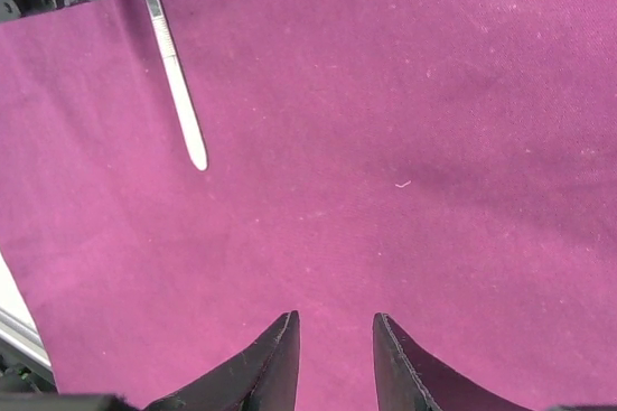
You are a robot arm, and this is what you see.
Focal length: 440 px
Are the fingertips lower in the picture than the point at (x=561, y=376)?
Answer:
No.
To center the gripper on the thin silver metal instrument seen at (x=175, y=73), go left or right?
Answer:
For the thin silver metal instrument seen at (x=175, y=73), it's left.
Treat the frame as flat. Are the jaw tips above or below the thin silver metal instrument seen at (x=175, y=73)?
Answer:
The jaw tips appear below the thin silver metal instrument seen at (x=175, y=73) in the frame.
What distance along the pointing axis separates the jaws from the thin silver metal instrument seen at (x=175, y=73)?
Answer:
That'd be 172 mm.
